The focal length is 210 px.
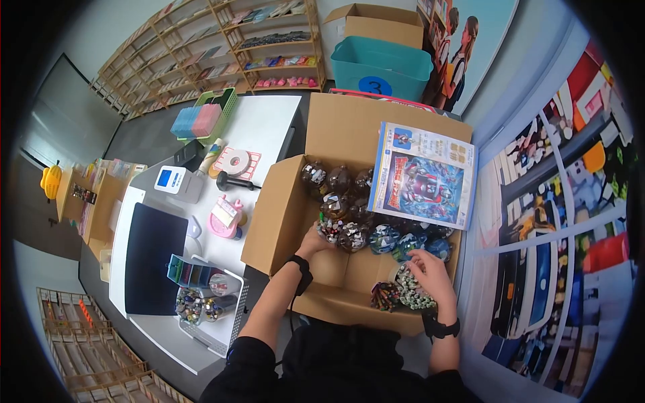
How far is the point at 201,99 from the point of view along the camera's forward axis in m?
0.873

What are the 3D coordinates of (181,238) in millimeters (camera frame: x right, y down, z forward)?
(-541, 94, 619)

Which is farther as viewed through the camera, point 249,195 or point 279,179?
point 249,195

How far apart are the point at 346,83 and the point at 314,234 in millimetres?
641

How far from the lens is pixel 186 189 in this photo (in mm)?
692

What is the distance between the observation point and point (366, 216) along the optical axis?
577mm

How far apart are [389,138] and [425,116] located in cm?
15.7

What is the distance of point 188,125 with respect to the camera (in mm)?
727

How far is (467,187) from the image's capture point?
443 mm

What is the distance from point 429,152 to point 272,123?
0.686 m

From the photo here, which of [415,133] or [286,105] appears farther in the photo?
[286,105]

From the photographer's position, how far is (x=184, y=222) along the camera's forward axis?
61.5 centimetres

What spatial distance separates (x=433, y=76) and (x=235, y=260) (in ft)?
3.997

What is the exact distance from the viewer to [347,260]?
2.224 feet

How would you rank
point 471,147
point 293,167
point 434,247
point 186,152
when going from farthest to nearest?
point 186,152, point 293,167, point 434,247, point 471,147

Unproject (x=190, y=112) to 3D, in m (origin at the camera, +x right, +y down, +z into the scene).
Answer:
(-0.674, -0.493, 0.757)

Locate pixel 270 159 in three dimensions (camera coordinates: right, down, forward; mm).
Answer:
(-231, -215, 798)

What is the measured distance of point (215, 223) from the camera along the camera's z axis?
0.680m

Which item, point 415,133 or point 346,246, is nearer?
point 415,133

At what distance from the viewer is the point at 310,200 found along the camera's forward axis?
29.42 inches

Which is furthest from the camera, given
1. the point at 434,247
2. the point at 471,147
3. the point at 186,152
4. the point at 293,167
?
the point at 186,152

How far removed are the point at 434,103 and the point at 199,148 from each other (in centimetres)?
110.9

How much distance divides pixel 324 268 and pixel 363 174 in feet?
1.081
